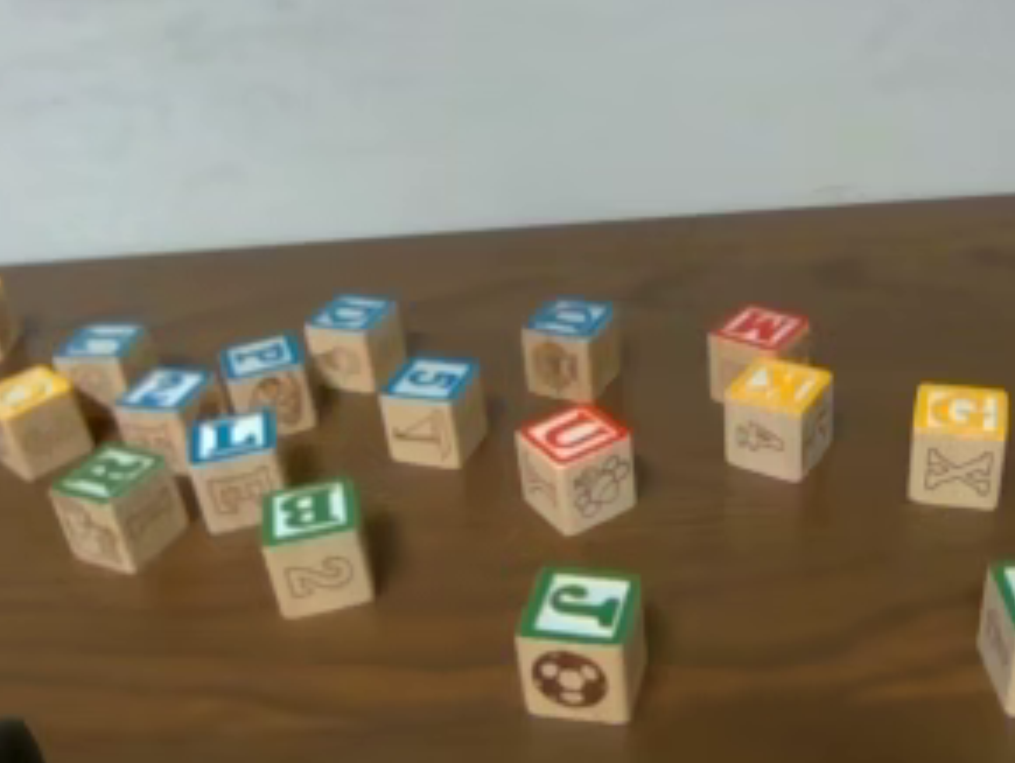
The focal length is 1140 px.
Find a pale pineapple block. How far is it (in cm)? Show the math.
Position in the image: (358, 348)
Edge pixels: (309, 344), (404, 344)
Size in pixels = 404 - 309 = 95 px
True size ≈ 3.9 cm
Distance from the camera = focal length × true size / size in pixels = 1140 × 3.9 / 95 = 46.8 cm
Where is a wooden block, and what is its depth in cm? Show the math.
Position in the image: (579, 446)
Edge pixels: (522, 490), (633, 446)
Size in pixels = √((633 - 522)² + (490 - 446)²) = 119 px
True size ≈ 4.3 cm
Distance from the camera = focal length × true size / size in pixels = 1140 × 4.3 / 119 = 41.2 cm
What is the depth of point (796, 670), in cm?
33.2
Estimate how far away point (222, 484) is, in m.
0.40
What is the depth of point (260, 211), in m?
0.62
